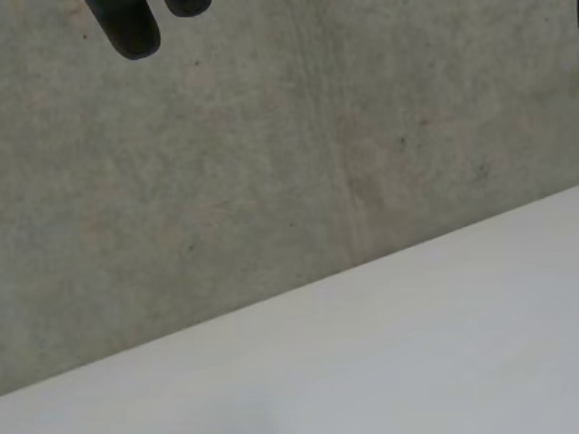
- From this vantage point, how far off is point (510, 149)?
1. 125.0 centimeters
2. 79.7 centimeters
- 2
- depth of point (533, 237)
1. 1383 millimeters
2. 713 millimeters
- 2
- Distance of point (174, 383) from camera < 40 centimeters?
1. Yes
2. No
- 2
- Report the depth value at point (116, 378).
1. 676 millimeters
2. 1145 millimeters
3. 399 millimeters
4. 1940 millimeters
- 1
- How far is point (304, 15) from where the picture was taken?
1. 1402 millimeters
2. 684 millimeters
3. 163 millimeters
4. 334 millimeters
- 2
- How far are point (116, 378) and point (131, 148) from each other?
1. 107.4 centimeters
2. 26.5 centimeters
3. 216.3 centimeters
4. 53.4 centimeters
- 2
